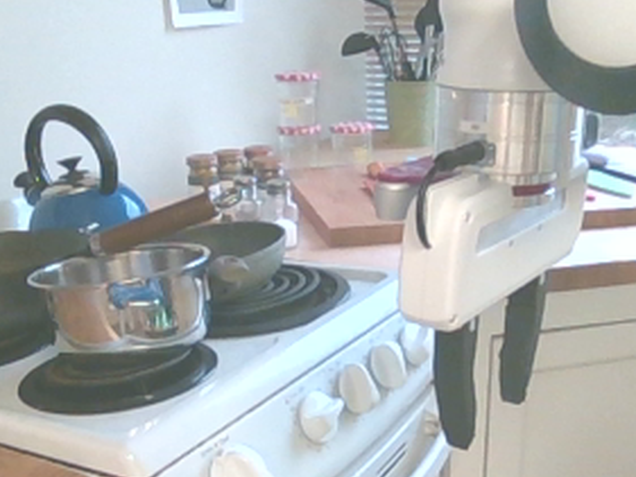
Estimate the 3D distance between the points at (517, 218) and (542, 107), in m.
0.073
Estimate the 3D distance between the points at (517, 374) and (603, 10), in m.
0.309
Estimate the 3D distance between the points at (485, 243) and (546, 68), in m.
0.117
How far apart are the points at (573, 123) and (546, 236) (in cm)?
9.2
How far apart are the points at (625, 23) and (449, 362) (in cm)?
23.5
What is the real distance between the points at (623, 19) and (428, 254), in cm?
15.9
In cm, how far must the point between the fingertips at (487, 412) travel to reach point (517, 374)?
4.3
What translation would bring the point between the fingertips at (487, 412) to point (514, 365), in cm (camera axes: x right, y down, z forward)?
2.4, -3.3, 2.1
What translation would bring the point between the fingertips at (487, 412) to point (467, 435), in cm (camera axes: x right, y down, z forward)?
-2.2, 1.2, -4.2
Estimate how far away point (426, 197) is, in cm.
47.2
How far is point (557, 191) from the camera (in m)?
0.589
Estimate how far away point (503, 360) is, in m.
0.639
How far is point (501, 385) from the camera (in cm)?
64.7
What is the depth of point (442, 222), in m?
0.480
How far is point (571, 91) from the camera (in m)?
0.414
